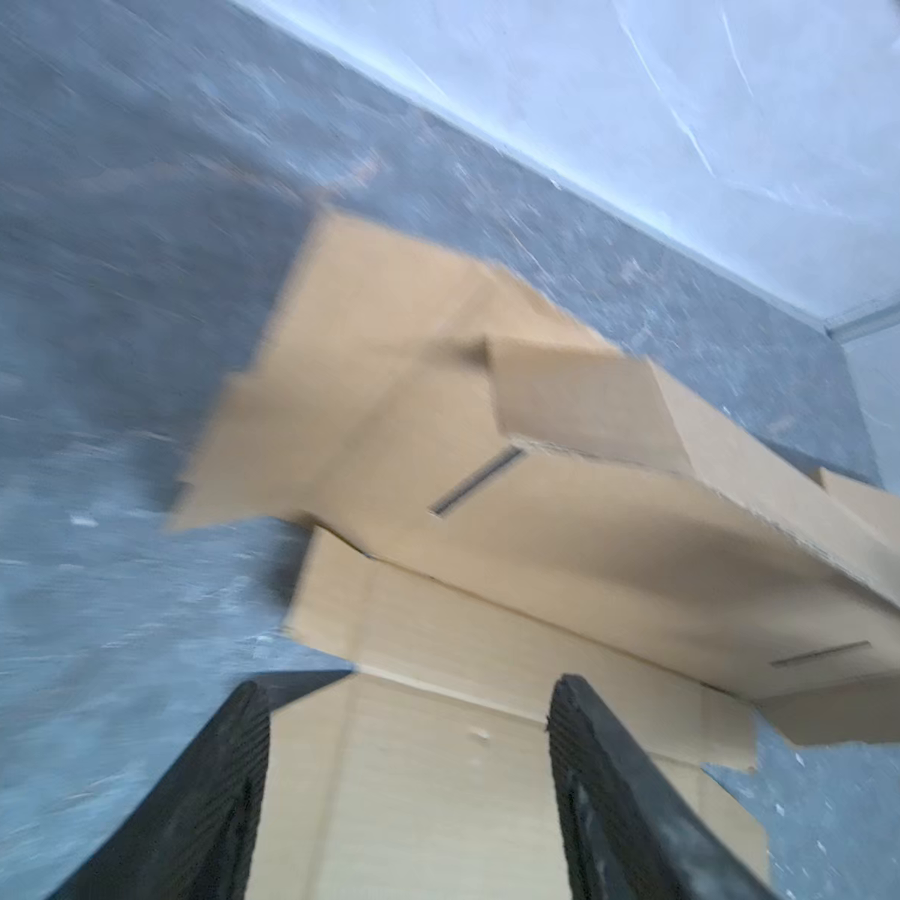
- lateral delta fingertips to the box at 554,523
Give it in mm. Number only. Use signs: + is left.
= -66
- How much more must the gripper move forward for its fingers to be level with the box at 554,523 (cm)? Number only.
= 11.9
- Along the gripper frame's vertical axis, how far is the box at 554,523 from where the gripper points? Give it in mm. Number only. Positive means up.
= -48
